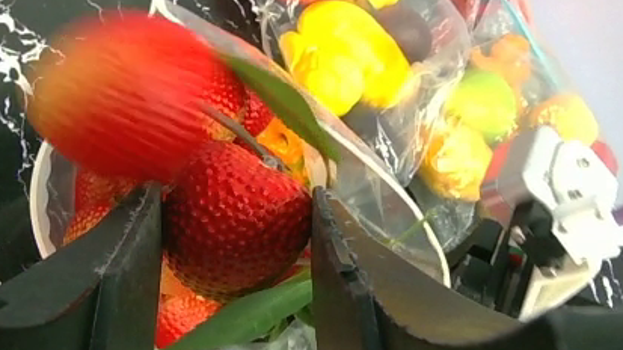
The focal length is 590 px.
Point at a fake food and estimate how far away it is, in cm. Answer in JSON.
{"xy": [222, 225], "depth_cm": 13.3}
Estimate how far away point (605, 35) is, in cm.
72.2
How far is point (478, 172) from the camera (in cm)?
51.1
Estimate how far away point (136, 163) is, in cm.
14.0
